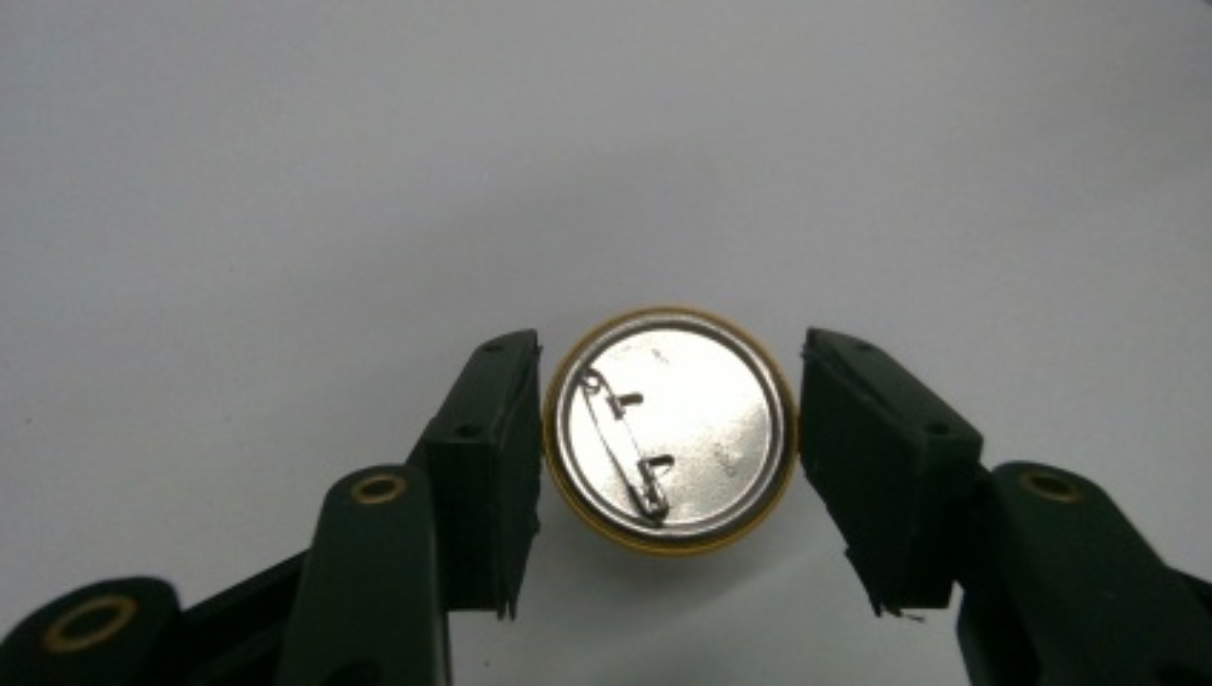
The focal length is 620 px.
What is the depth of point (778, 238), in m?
0.17
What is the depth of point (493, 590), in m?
0.07
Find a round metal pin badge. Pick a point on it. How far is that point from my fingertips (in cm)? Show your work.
Where the fingertips would meet: at (659, 384), depth ≈ 11.4 cm
Round metal pin badge: at (670, 407), depth ≈ 9.2 cm
Forward = object depth − fingertip depth = 9.2 − 11.4 = -2.2 cm
Right of the fingertips ≈ 0.0 cm
Down from the fingertips ≈ 0.2 cm
Straight-line distance = √(forward² + right² + down²) = √((-2.2)² + 0.0² + 0.2²) = 2.2 cm
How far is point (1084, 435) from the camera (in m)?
0.14
